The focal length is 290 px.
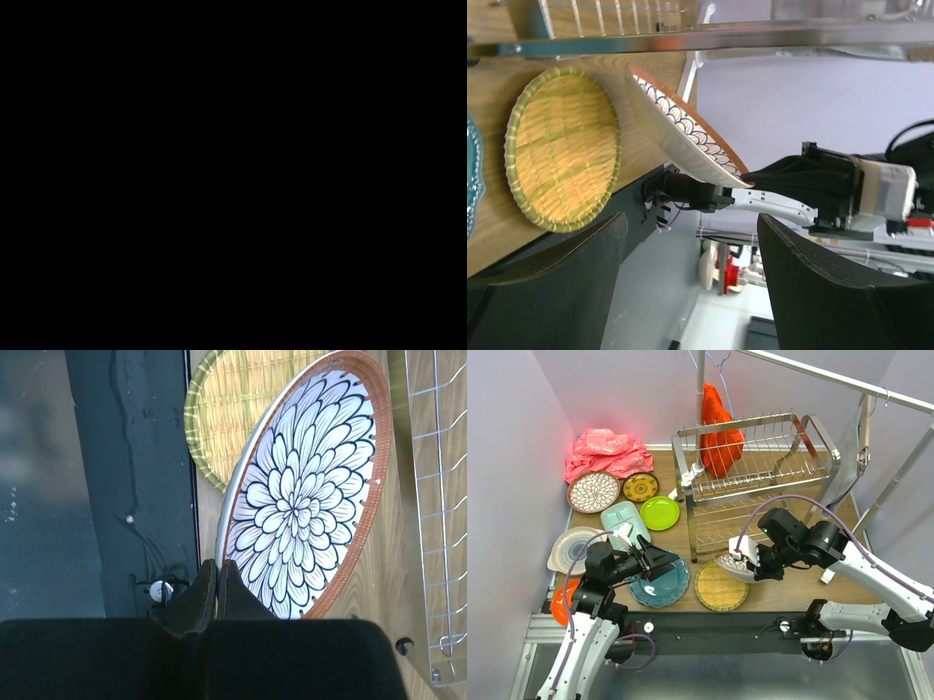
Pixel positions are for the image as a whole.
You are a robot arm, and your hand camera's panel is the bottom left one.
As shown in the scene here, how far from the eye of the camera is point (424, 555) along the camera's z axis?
338 millimetres

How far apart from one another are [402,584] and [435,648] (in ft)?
0.306

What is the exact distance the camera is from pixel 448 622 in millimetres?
355

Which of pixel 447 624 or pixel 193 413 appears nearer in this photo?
pixel 193 413

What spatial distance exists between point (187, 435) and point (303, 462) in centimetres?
14.2

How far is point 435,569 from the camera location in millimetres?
342

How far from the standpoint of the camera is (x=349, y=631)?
0.032 meters

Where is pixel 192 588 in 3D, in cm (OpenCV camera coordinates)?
(-1.5, 2.2, 10.4)

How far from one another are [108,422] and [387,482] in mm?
315

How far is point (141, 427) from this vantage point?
32.1 centimetres

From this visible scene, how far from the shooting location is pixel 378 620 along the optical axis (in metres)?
0.367

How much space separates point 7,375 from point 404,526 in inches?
18.35

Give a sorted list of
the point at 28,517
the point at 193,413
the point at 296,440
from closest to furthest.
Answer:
the point at 296,440 < the point at 193,413 < the point at 28,517

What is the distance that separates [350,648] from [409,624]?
1.352 feet

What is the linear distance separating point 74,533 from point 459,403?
1.477 ft

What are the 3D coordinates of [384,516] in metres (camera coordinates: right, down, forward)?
(0.173, -0.010, 0.332)

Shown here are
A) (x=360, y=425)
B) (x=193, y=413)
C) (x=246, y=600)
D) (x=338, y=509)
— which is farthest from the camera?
(x=193, y=413)

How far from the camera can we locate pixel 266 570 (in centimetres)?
20.3

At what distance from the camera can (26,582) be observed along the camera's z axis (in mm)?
375

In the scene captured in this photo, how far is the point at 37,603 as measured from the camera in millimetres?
383

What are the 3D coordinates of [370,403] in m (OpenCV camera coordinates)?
(0.099, -0.088, 0.210)

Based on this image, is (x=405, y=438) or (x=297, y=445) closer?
(x=297, y=445)

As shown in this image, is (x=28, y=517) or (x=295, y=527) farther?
(x=28, y=517)
